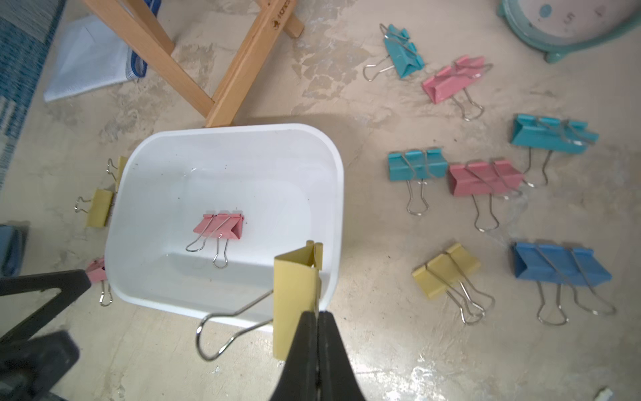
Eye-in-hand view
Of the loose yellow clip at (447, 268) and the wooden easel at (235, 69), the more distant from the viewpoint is the wooden easel.
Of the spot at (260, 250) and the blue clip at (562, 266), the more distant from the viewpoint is the spot at (260, 250).
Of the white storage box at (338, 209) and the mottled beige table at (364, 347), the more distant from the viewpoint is the mottled beige table.
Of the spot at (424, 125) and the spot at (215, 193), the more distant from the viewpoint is the spot at (215, 193).
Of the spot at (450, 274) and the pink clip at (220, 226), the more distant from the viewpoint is the pink clip at (220, 226).
